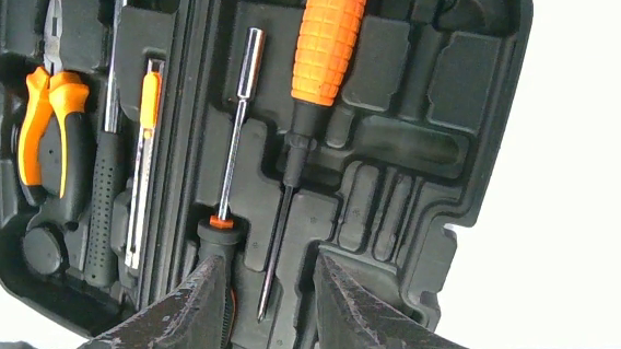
- To bring the hammer at (108, 173) and the gripper together by moving only the gripper, which way should it go in the camera view: right or left?
- Left.
- Counting pixel columns from the left edge, does the hammer at (108, 173) sit in a higher-numbered column than the black-handled driver at (234, 149)?
- No.
- With a horizontal ruler's zero at the left edge of the photo, which has the larger reading, the thick orange-handled screwdriver at (329, 28) or the black-handled driver at (234, 149)?
- The thick orange-handled screwdriver.
- Which of the thick orange-handled screwdriver at (329, 28) or the hammer at (108, 173) leaves more empty space between itself and the top of the image?
- The hammer.
